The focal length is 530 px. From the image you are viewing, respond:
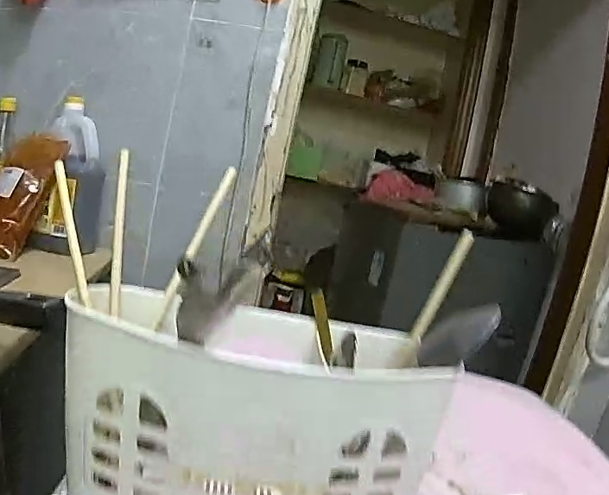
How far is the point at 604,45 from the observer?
51.50 inches

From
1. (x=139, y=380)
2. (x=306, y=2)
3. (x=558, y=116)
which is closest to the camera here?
(x=139, y=380)

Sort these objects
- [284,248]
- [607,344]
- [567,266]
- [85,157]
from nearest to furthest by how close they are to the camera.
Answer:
[85,157] → [607,344] → [567,266] → [284,248]

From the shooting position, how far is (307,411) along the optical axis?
0.678ft

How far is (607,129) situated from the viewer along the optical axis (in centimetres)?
103.5

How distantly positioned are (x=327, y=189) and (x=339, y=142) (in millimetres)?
216

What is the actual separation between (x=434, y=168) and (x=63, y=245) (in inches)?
69.28

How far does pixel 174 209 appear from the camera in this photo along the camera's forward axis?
2.919 feet

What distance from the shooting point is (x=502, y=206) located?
1.472 metres

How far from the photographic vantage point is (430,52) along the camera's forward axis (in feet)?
7.300

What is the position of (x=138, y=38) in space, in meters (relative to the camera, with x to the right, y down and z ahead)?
(-0.271, -0.368, 0.829)

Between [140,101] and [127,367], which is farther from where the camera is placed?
[140,101]

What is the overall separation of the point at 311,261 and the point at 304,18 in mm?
1191

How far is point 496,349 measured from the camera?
1.419 meters

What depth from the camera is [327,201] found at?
7.334ft

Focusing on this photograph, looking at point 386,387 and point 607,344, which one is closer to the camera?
point 386,387

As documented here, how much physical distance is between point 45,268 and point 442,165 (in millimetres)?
1820

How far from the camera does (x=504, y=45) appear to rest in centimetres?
198.5

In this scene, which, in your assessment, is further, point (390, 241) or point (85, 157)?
point (390, 241)

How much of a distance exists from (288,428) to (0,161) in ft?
2.607

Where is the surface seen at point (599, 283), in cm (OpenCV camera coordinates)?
(62.1, 4.9, 100.1)

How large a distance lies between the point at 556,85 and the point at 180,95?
1288 mm

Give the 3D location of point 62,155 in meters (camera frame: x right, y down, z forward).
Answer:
(-0.361, -0.153, 0.743)
